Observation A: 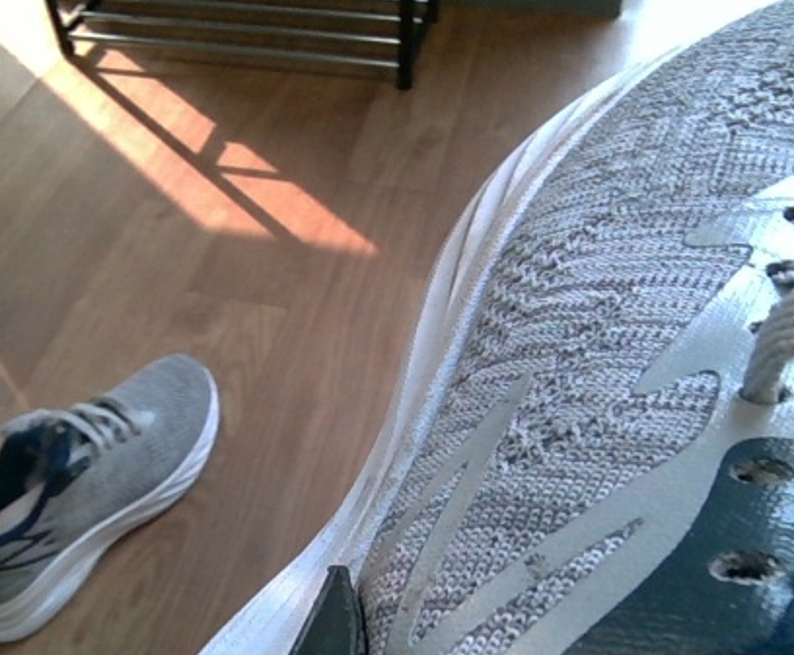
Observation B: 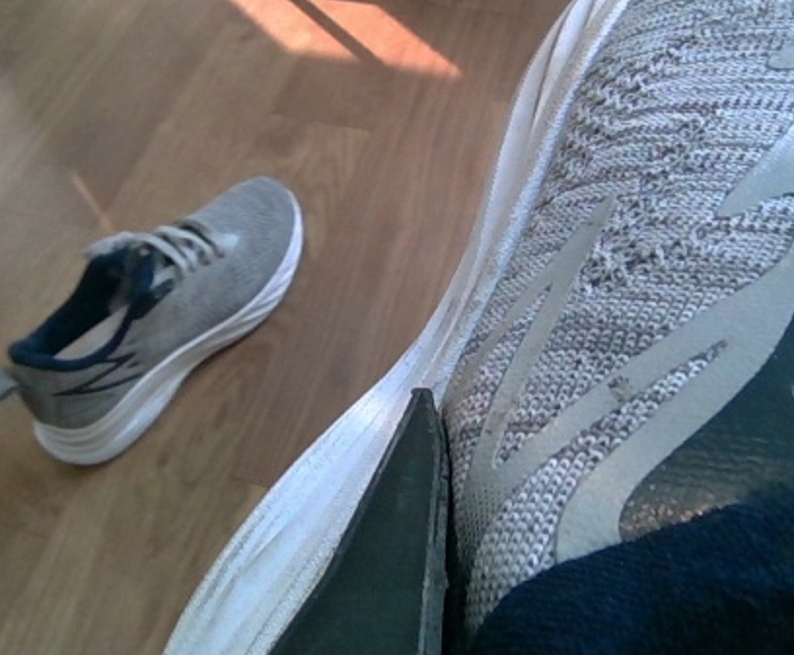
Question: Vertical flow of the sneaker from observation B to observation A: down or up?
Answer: Down.

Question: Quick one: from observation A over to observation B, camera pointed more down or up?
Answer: Down.

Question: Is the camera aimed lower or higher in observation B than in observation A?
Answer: Lower.

